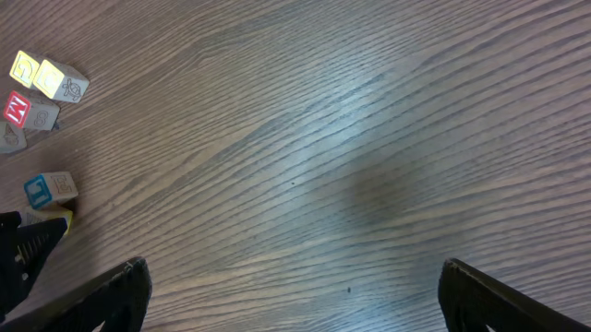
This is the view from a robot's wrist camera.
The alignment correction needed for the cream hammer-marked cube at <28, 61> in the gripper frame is 27.0 centimetres left and 4.2 centimetres up.
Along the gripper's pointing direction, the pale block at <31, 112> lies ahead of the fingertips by 23.0 centimetres.
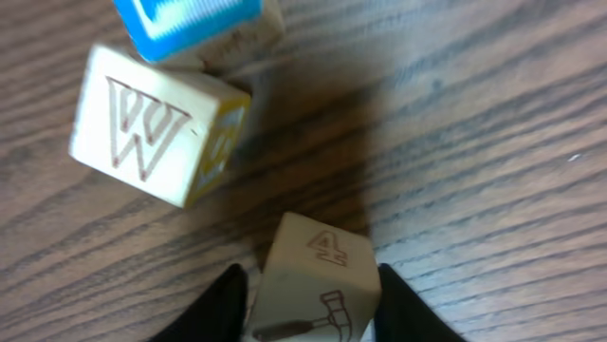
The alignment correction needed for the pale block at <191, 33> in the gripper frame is 2.3 centimetres left and 7.0 centimetres up.
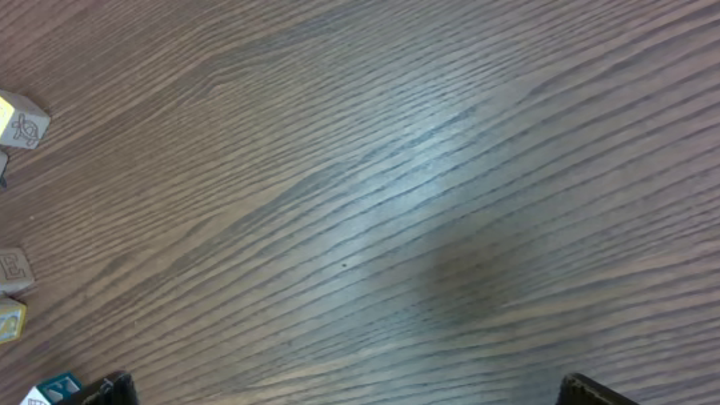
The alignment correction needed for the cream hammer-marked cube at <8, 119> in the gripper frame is 23.3 centimetres left and 2.3 centimetres up.
